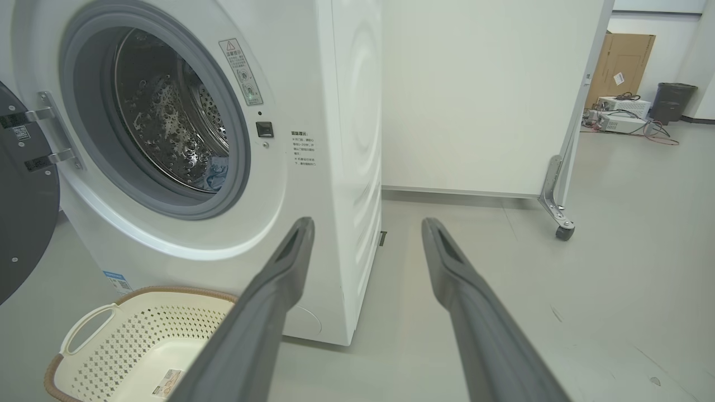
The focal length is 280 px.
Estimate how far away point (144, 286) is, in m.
0.56
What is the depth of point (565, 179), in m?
0.87
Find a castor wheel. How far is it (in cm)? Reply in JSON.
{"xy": [565, 233], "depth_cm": 78.6}
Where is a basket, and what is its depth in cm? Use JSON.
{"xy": [127, 364], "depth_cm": 50.3}
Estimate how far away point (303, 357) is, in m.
0.54
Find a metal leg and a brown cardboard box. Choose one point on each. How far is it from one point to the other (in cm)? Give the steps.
Metal leg: at (554, 208), depth ≈ 85.5 cm
Brown cardboard box: at (627, 48), depth ≈ 197.8 cm
Offset in the image plane ≈ 187.1 cm
Depth offset = 197.8 - 85.5 = 112.3 cm
Total distance = √(offset in the image plane² + depth offset²) = √(187.1² + 112.3²) = 218.2 cm
